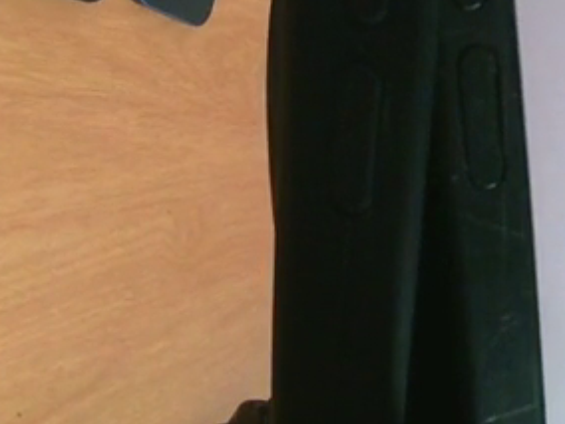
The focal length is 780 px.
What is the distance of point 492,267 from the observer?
0.221 ft

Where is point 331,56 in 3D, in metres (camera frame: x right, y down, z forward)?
(0.004, -0.012, 0.057)

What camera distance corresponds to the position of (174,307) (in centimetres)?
51.4

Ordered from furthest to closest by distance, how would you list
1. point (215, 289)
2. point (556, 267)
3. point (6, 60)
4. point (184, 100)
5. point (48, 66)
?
point (556, 267)
point (215, 289)
point (184, 100)
point (48, 66)
point (6, 60)

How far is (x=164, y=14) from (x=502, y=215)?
35.9cm

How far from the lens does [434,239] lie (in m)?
0.067

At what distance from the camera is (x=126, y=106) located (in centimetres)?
39.9

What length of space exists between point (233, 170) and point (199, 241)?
0.176ft

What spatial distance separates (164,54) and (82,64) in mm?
65

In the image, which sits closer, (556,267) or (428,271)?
(428,271)

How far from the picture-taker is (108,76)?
37.7 centimetres

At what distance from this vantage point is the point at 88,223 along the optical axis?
40.0 centimetres

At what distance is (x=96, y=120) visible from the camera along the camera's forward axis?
14.97 inches

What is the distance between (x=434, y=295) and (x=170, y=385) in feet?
1.638

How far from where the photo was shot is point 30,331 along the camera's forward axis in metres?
0.386

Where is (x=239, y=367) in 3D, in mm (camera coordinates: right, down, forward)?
(-35, 128, 657)

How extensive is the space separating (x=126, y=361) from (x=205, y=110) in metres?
0.159

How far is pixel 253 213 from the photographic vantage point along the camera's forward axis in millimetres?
587

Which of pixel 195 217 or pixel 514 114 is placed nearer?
pixel 514 114

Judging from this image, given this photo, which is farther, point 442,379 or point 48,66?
point 48,66

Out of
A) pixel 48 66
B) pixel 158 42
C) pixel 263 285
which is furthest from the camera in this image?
pixel 263 285

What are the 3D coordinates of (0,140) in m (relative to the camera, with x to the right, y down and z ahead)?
(-0.116, -0.030, 0.327)
